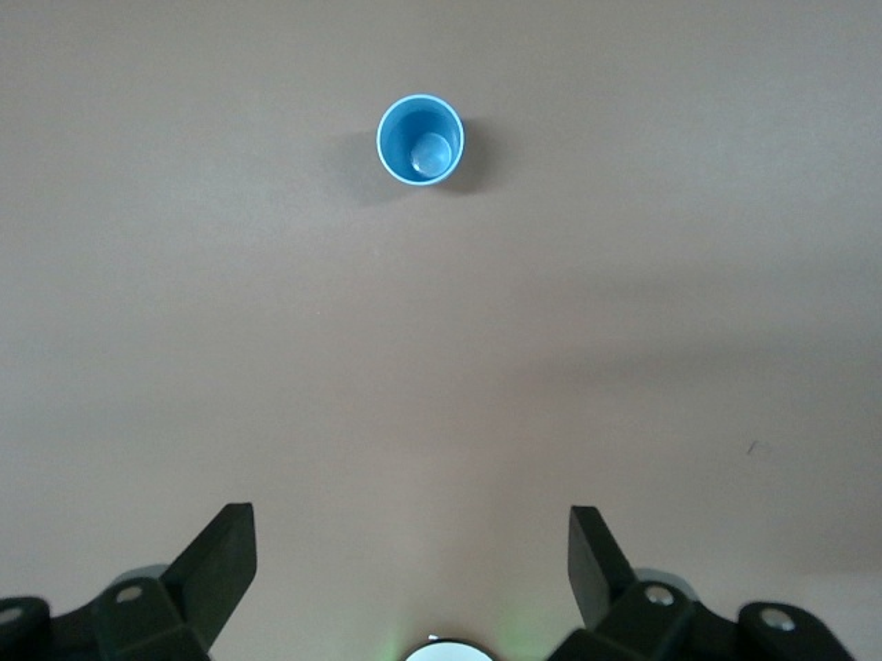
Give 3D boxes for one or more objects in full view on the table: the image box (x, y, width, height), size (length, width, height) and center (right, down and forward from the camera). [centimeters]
1. blue plastic cup: [376, 94, 88, 92]; [8.2, 7.1, 8.5]; [-1.8, -18.7, 53.5] cm

